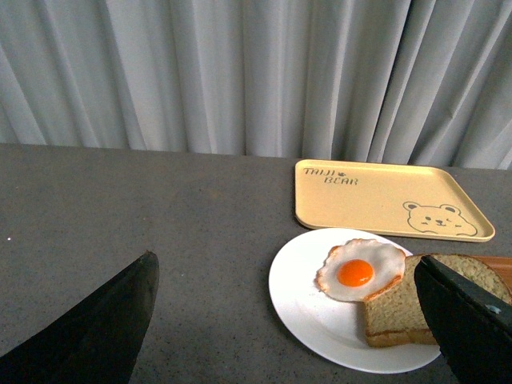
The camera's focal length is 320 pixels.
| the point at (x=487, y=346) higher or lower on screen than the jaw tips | lower |
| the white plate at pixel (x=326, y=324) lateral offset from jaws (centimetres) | 6.9 right |
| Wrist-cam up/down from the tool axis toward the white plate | down |
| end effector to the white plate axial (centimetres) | 15.5 |
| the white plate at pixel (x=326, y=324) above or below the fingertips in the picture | below |
